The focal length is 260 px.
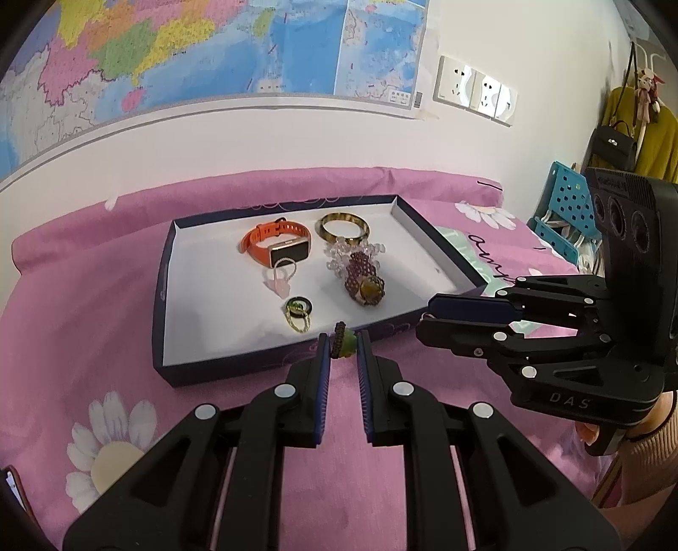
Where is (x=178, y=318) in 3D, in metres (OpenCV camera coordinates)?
(-0.139, 0.038, 0.188)

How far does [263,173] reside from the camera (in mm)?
333

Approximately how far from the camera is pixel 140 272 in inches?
8.46

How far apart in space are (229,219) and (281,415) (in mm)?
256

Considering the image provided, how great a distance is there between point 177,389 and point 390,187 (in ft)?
1.320

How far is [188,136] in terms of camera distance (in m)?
0.263

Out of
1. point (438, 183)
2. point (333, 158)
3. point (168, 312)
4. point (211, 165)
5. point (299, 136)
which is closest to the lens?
point (168, 312)

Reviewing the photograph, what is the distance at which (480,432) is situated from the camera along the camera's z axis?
55 mm

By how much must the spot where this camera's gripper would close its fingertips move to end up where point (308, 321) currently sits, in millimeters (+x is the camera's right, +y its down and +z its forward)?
(-27, 4, 79)

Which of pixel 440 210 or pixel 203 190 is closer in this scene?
pixel 203 190

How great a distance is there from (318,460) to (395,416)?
0.101 metres

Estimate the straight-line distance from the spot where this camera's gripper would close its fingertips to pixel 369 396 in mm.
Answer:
53

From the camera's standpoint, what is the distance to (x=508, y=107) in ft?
1.298

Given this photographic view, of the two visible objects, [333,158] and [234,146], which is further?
[333,158]

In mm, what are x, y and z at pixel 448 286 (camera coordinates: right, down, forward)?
(117, 15, 270)

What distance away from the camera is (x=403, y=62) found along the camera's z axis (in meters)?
0.292

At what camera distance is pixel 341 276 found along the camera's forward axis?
255 mm

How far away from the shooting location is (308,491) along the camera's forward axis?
0.116 meters

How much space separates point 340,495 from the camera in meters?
0.116

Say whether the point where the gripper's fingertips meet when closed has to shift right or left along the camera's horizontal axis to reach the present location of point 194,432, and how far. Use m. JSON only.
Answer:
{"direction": "left", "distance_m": 0.042}

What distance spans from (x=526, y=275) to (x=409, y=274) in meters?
0.201

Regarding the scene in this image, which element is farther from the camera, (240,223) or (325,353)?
(240,223)

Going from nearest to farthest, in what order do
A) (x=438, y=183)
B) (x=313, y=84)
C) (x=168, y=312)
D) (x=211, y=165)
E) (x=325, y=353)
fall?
(x=325, y=353) → (x=168, y=312) → (x=313, y=84) → (x=211, y=165) → (x=438, y=183)

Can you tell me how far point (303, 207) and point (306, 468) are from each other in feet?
0.889

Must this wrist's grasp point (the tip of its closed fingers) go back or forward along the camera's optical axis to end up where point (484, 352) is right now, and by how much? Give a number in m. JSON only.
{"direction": "back", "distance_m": 0.018}

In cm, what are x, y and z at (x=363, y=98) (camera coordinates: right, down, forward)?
(3.2, -25.5, 31.9)

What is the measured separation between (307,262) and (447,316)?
0.502 ft
